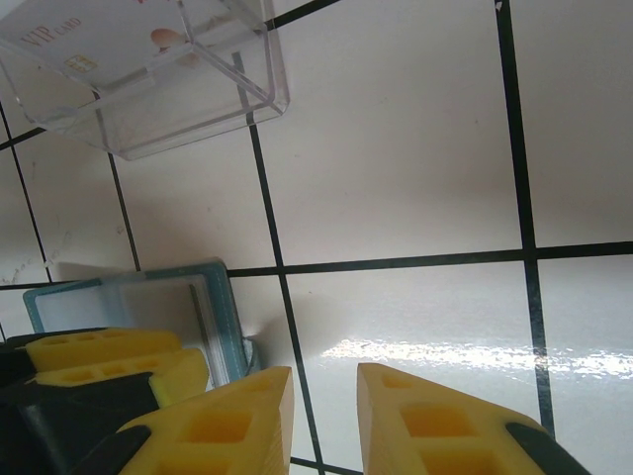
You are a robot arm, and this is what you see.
**Question:** What two moves in the plane normal to the approach direction would put the TCP in line with the printed card at [128, 41]?
a) left: 8 cm, down: 8 cm
b) right: 8 cm, up: 8 cm
c) left: 8 cm, up: 8 cm
d) right: 8 cm, down: 8 cm
**Answer:** c

**Question:** I'd like the distance from the camera to the printed card at [128, 41].
a) 24 cm
b) 15 cm
**Answer:** b

